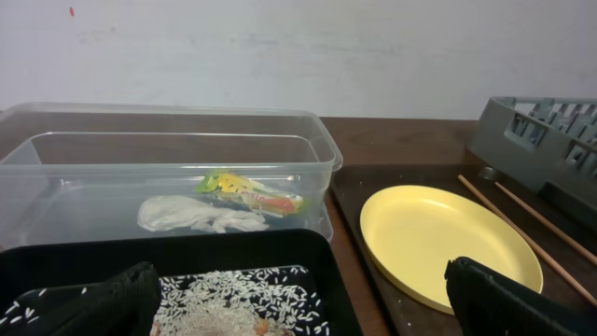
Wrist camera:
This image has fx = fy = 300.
Looking at this frame, should the TCP go left to align with the round yellow-green plate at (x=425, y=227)? Reply YES or NO.
Answer: NO
